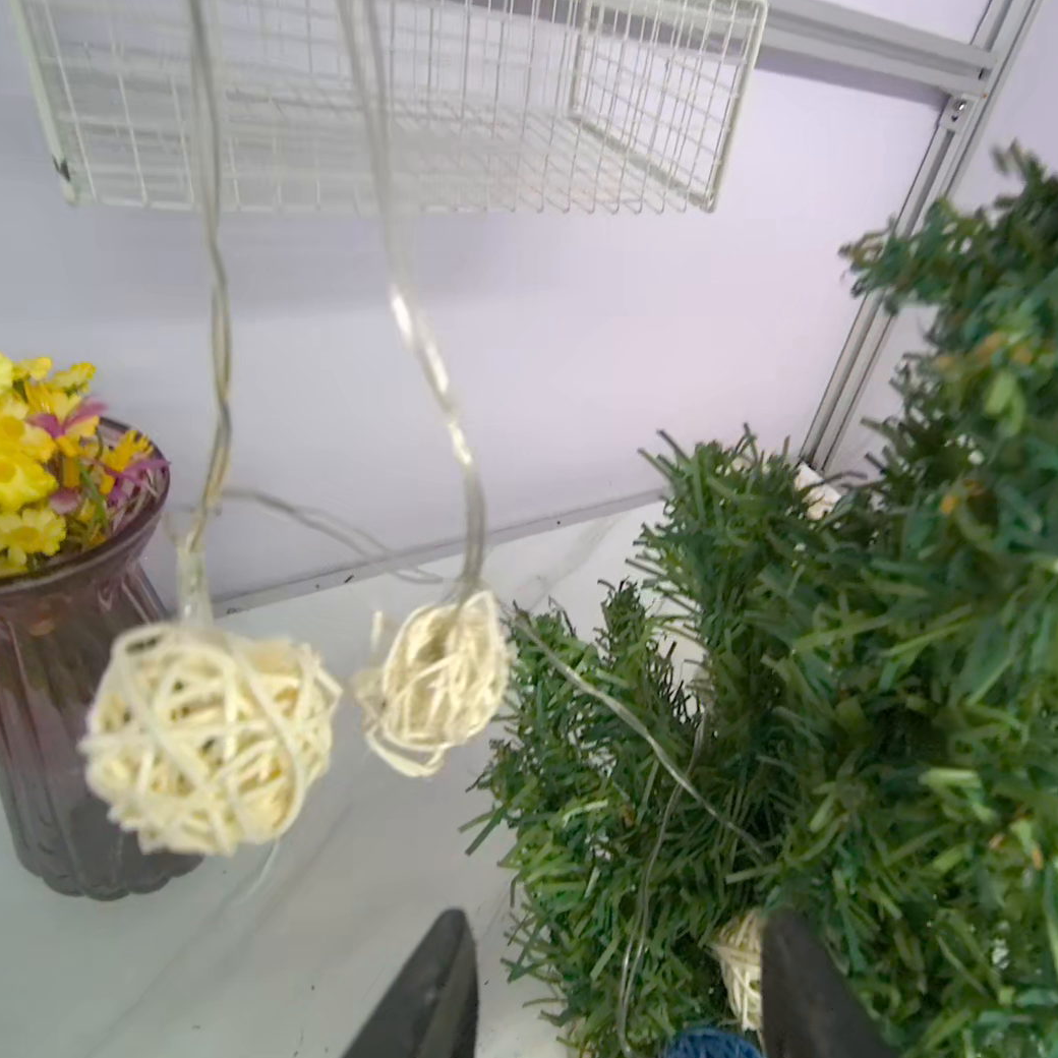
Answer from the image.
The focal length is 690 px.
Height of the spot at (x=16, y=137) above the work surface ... 27 cm
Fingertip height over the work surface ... 30 cm
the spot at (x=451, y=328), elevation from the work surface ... 17 cm
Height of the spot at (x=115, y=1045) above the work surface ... 0 cm
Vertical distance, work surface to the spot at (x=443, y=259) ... 22 cm
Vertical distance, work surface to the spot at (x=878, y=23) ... 39 cm
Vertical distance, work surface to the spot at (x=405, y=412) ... 11 cm
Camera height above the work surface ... 40 cm
